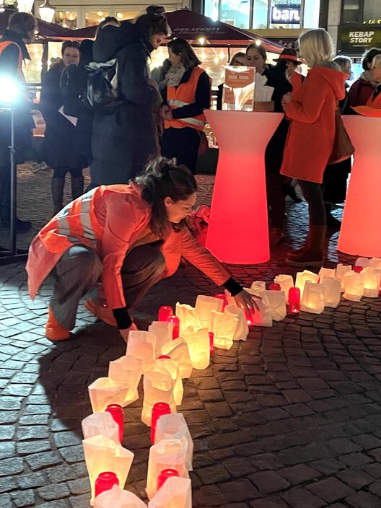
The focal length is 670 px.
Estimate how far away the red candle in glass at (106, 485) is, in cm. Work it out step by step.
Edges: (94, 492), (118, 480)
Actual size: about 8.4 cm
Size in the image = sqrt((118 - 94)^2 + (492 - 480)^2) = 27 px
Distance from the camera = focal length * actual size / size in the image = 670 * 8.4 / 27 = 208.4 cm
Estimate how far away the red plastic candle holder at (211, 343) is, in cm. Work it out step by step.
Edges: (210, 331), (212, 353)
Actual size: about 12.3 cm
Size in the image = sqrt((212 - 210)^2 + (353 - 331)^2) = 22 px
Distance from the camera = focal length * actual size / size in the image = 670 * 12.3 / 22 = 374.6 cm
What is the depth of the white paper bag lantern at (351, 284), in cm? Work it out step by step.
Edges: (352, 270), (352, 301)
Actual size: about 22.5 cm
Size in the image = 301 - 270 = 31 px
Distance from the camera = focal length * actual size / size in the image = 670 * 22.5 / 31 = 486.3 cm
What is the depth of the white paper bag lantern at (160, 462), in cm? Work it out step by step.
Edges: (152, 445), (151, 497)
Actual size: about 17.8 cm
Size in the image = sqrt((152 - 151)^2 + (497 - 445)^2) = 52 px
Distance from the camera = focal length * actual size / size in the image = 670 * 17.8 / 52 = 229.3 cm
